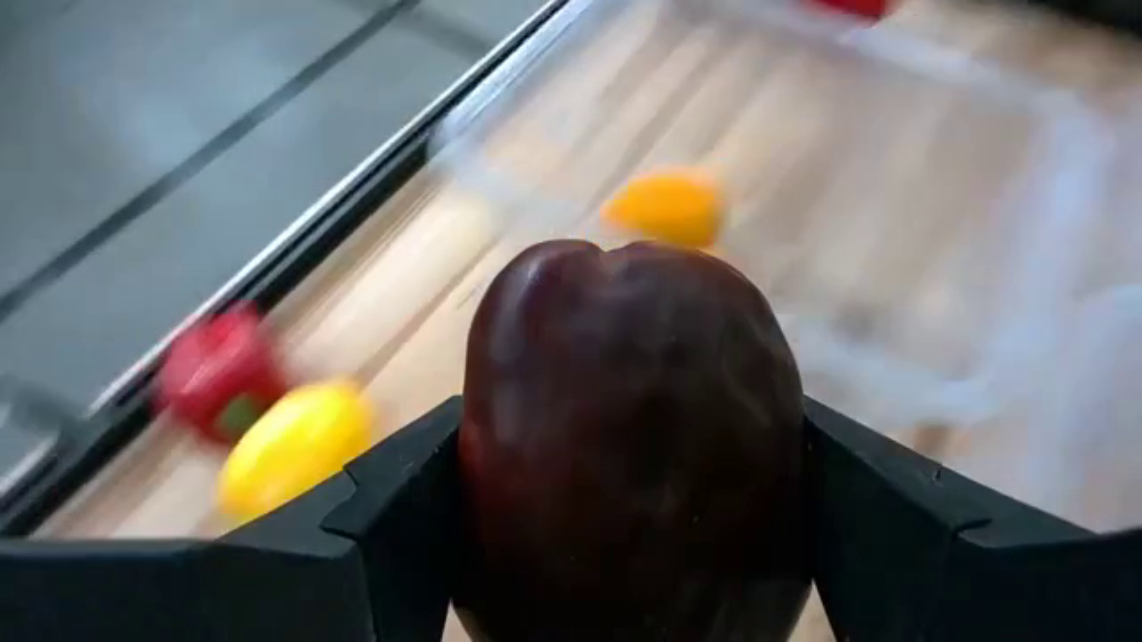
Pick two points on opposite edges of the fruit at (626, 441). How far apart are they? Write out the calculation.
Real size ≈ 5.3 cm
Edge pixels: (459, 441), (802, 441)
Size in pixels = 802 − 459 = 343 px
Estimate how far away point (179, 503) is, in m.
0.337
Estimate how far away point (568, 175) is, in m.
0.453
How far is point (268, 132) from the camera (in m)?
1.795
